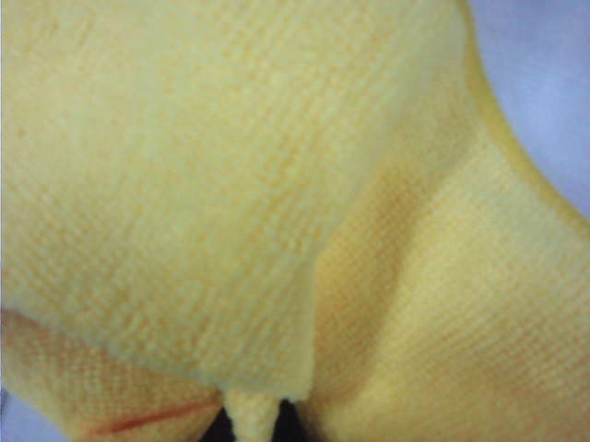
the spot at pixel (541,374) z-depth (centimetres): 9.5
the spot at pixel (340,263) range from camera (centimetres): 9.4
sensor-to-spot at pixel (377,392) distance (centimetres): 9.0
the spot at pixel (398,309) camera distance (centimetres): 9.5
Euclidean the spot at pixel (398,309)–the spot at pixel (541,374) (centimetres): 3.5
